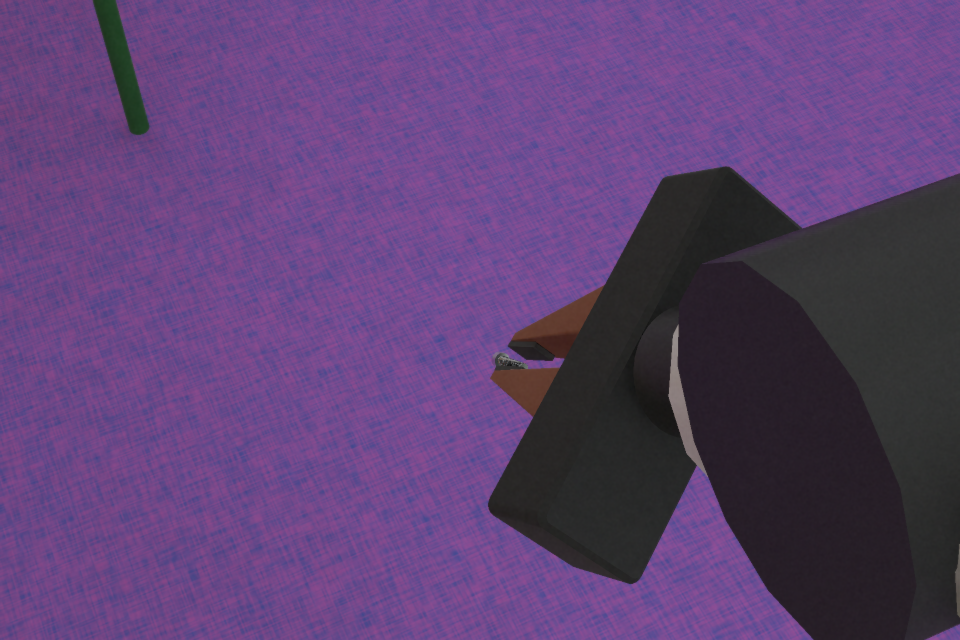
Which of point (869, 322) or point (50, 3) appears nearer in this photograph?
point (869, 322)

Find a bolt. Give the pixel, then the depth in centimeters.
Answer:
[506, 361], 51.6 centimeters

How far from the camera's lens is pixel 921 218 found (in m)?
0.29

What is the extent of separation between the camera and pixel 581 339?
43.5 centimetres

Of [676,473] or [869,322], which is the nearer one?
[869,322]

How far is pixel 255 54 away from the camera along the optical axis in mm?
1989

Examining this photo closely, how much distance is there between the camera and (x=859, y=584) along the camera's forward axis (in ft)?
0.94

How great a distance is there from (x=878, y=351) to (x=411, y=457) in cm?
133.9

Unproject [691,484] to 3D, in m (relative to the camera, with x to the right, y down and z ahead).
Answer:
(0.244, 0.189, 1.567)

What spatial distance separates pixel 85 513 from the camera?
154.0 cm

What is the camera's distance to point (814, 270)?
281 mm

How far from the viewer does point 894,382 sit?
0.26m

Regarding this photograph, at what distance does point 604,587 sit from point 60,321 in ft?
2.46

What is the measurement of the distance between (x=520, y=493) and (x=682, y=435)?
6.7 centimetres

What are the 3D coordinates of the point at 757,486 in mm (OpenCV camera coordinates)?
(66, 39, 321)

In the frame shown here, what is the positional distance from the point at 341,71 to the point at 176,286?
17.17 inches

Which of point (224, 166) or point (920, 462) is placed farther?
point (224, 166)

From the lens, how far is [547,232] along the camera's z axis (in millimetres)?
1791
